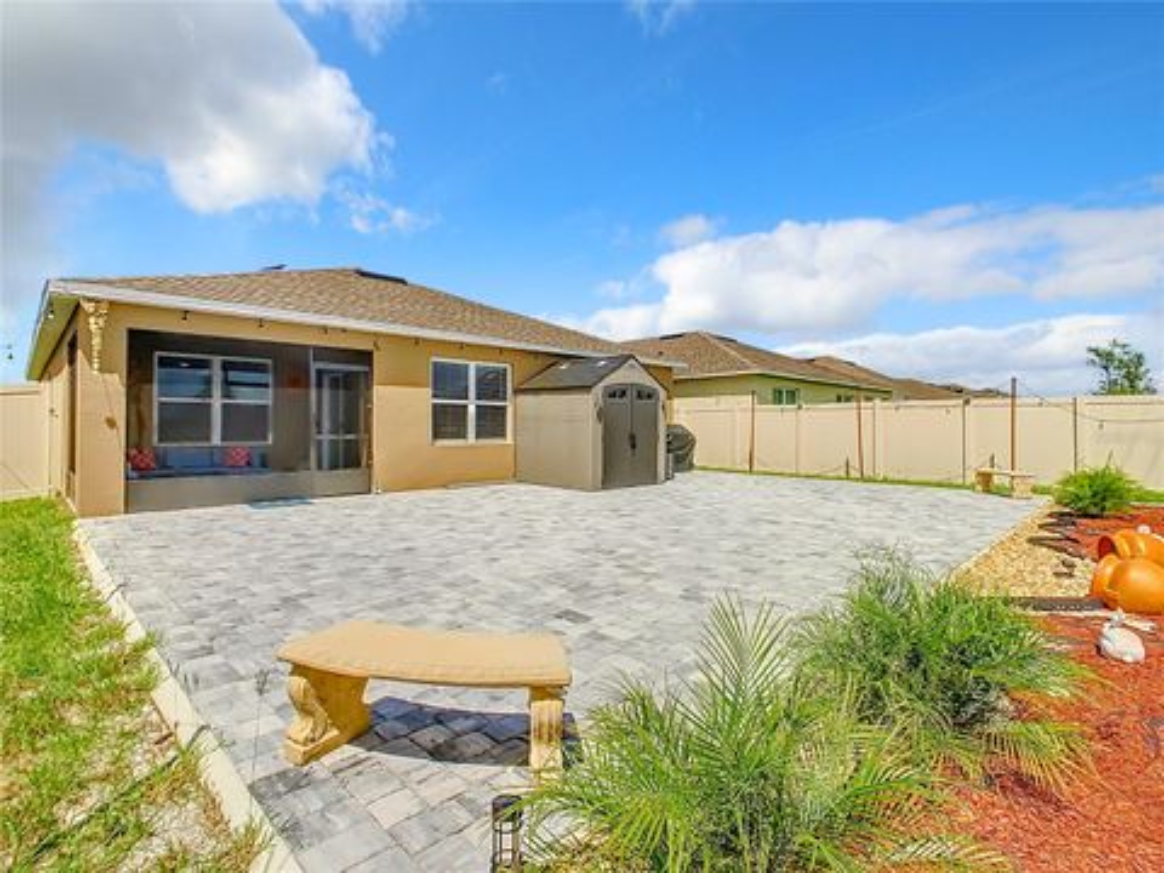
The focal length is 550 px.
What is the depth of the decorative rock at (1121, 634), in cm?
330.2
